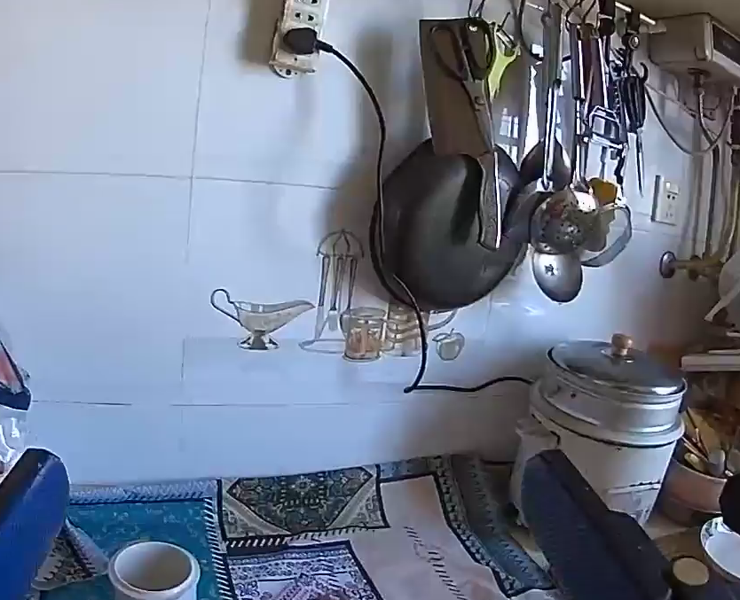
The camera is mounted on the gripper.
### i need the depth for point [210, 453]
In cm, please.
69.3

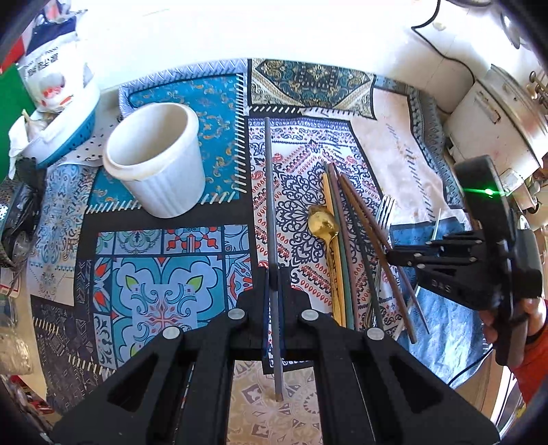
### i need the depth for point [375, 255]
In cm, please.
21.8

